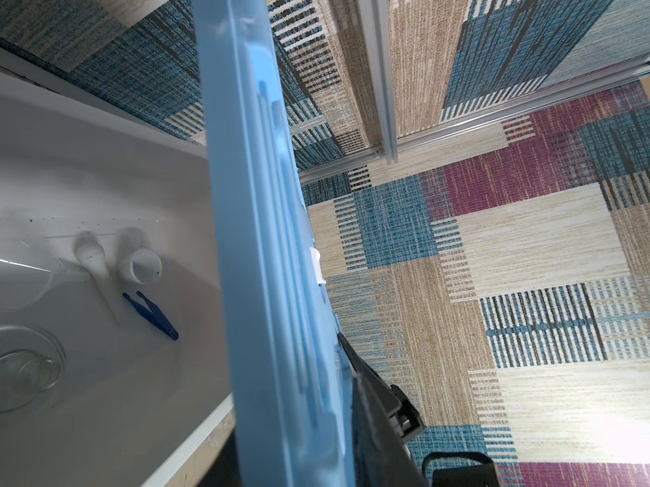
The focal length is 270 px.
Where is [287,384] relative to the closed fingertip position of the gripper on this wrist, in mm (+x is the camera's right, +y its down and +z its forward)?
(-3, -22, -41)

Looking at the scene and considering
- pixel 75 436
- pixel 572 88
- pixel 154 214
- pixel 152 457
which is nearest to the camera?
pixel 152 457

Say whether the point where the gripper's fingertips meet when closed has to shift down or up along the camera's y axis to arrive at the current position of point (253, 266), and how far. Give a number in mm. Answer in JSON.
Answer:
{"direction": "up", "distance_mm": 44}

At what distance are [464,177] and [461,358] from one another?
1.428 feet

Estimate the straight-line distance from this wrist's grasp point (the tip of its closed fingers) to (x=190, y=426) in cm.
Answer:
17.7

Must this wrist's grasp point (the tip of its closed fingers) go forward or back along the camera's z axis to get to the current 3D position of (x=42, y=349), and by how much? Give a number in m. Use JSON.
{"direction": "forward", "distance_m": 0.160}

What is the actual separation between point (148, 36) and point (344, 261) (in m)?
0.634

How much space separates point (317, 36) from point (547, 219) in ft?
2.135

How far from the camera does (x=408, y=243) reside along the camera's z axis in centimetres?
76.2

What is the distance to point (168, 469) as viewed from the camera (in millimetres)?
179

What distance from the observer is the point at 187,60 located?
0.367 m

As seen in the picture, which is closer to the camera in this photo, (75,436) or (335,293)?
(75,436)

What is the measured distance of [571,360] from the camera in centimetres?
64.8

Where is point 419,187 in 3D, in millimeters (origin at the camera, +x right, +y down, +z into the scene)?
(258, -146, 758)

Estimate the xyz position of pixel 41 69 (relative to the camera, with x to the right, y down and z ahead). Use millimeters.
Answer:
(-348, -200, 312)

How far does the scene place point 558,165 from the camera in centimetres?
66.9

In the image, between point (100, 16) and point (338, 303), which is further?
point (338, 303)

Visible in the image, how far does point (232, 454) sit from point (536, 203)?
82.5 cm

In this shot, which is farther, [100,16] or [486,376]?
[486,376]

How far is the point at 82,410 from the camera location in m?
0.279

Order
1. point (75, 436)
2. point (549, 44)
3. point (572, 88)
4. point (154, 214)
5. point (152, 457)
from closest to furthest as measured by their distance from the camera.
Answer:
point (152, 457) < point (75, 436) < point (154, 214) < point (549, 44) < point (572, 88)

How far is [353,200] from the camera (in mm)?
813

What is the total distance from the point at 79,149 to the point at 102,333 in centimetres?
21.0

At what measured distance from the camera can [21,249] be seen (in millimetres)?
252

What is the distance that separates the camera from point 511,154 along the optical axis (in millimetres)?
699

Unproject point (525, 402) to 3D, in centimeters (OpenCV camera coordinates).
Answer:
(47.0, 34.9, 67.3)

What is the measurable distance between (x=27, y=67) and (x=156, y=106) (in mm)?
151
